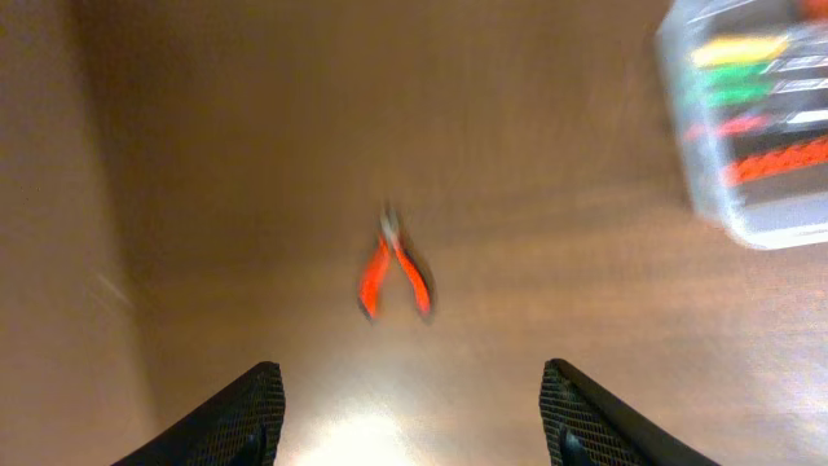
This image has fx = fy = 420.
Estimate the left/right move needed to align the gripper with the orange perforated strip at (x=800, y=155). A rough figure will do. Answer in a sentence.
The TCP must translate sideways to align with the orange perforated strip at (x=800, y=155), by 0.29 m to the right.
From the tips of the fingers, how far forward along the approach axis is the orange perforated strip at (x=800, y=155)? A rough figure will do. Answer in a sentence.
Along the gripper's pointing direction, the orange perforated strip at (x=800, y=155) lies ahead of the fingertips by 0.24 m.
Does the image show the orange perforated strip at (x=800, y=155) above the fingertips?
Yes.
